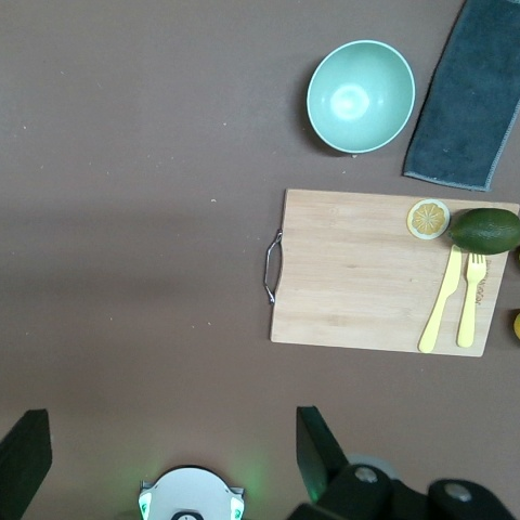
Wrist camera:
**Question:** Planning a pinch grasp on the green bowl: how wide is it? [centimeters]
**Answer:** 13.3

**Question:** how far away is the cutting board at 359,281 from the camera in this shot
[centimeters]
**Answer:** 62.6

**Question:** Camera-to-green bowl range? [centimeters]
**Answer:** 56.1

